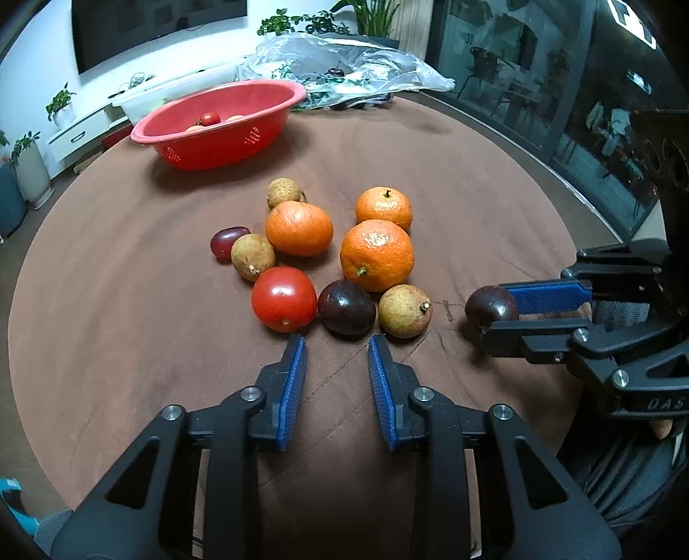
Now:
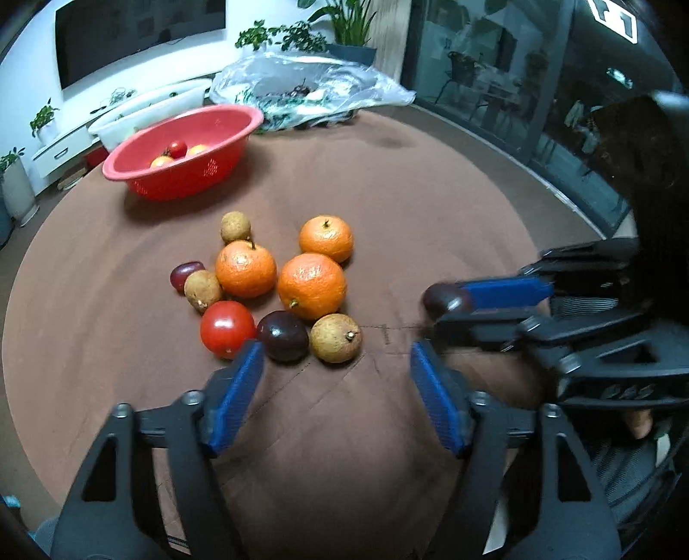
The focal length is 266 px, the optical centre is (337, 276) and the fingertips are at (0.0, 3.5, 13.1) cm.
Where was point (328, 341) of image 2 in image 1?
[403, 311]
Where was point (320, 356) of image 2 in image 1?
[390, 330]
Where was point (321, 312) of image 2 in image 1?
[391, 281]
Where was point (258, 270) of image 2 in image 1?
[321, 232]
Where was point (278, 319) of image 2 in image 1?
[344, 289]
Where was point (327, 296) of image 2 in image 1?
[400, 264]
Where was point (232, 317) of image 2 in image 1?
[292, 283]
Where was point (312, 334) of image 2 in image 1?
[384, 305]
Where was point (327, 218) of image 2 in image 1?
[387, 189]
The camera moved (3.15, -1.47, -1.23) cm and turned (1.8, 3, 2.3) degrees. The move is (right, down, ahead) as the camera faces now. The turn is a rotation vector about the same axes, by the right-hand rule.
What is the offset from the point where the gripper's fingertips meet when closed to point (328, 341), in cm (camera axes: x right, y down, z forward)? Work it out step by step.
Match in image 1: (403, 311)
Lens distortion: small
With the camera's turn undone = (403, 311) rotated by (-1.8, -3, -2.3) degrees = (390, 317)
Parallax in x = 390 - 328 = 62 px
Pixels from centre = 390 - 337 = 53 px
Depth = (focal length * move right - pixels from centre * move ahead) / parallax = (266 * 3.15 - 53 * (-1.23)) / 62 = (837.9 - (-65.19)) / 62 = 903.09 / 62 = 14.6 cm
Right of the camera = (x - centre x) * depth / focal length = (328 - 337) * 14.6 / 266 = -0.5 cm
Down from the camera = (y - centre y) * depth / focal length = (341 - 276) * 14.6 / 266 = 3.6 cm
Offset = (right, down, depth) - fingertips = (-0.5, 3.6, 14.6) - (0.0, 3.5, 13.1) = (-0.5, 0.1, 1.5) cm
Would the fingertips close on that exact spot? maybe
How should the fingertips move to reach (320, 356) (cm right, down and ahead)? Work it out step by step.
Match in image 1: (390, 330)
Lens distortion: small
With the camera's turn undone = (390, 330) rotated by (-1.8, -3, -2.3) degrees = (378, 336)
Parallax in x = 378 - 320 = 58 px
Pixels from centre = 378 - 337 = 41 px
Depth = (focal length * move right - pixels from centre * move ahead) / parallax = (266 * 3.15 - 41 * (-1.23)) / 58 = (837.9 - (-50.43)) / 58 = 888.33 / 58 = 15.3 cm
Right of the camera ≈ -1.0 cm
Down from the camera ≈ 4.8 cm
Offset = (right, down, depth) - fingertips = (-1.0, 4.8, 15.3) - (0.0, 3.5, 13.1) = (-1.0, 1.3, 2.2) cm
Would the fingertips close on that exact spot? no
